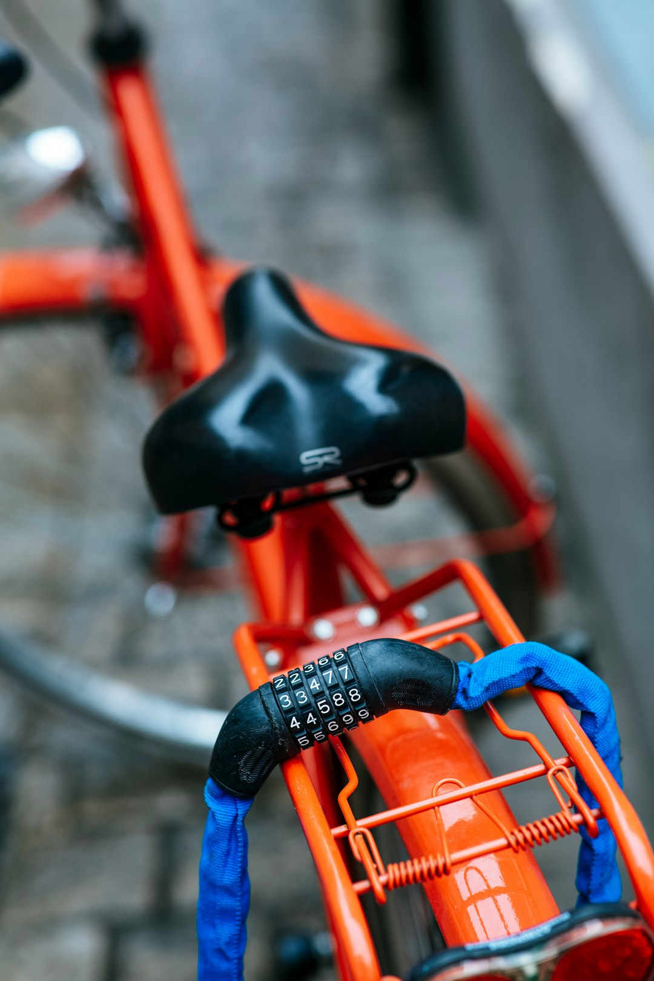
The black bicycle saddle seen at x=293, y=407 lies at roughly 0.873 m from the camera.
